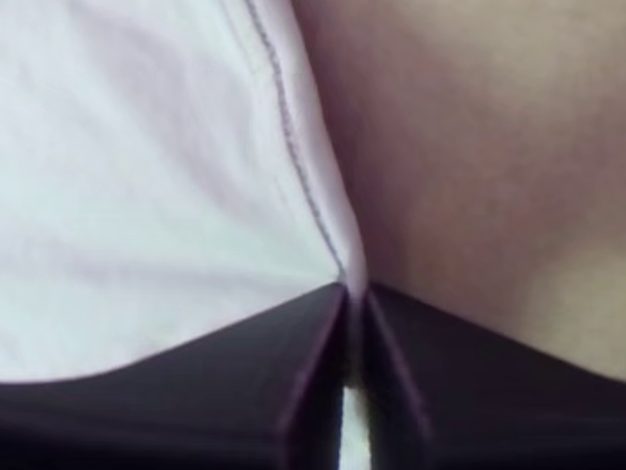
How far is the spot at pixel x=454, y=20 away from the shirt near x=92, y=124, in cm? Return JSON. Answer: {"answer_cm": 9.7}
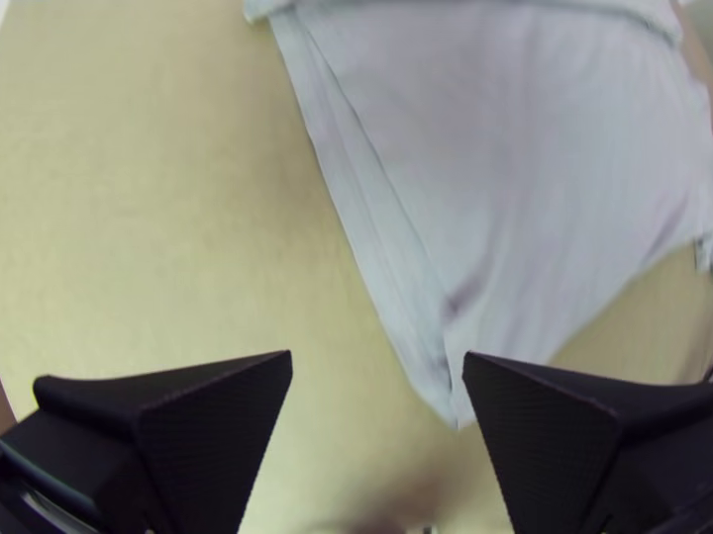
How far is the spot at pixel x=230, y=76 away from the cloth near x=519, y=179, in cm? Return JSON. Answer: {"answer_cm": 20.7}
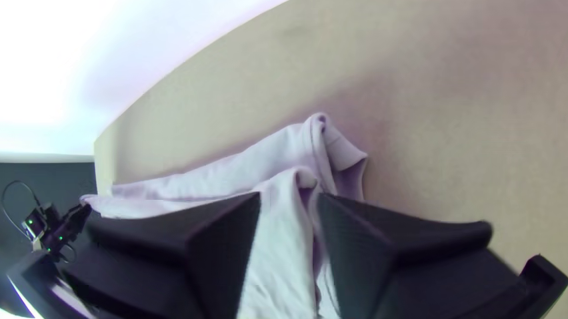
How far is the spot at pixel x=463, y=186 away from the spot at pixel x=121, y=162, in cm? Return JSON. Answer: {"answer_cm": 58.4}
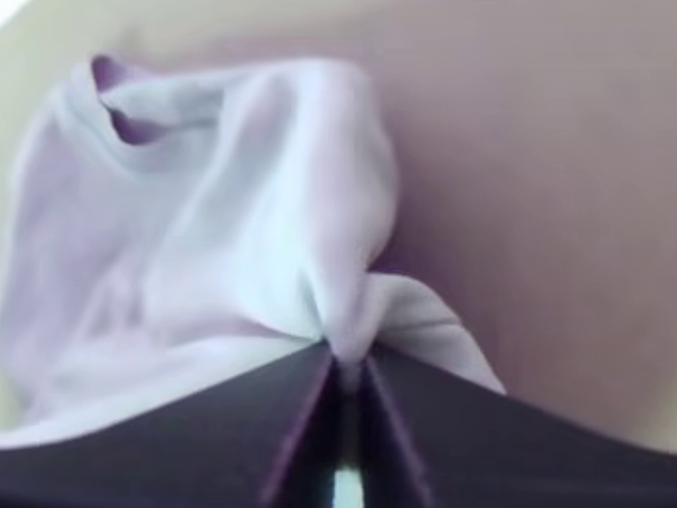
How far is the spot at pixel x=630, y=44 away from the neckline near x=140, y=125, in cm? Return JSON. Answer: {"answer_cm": 18.4}
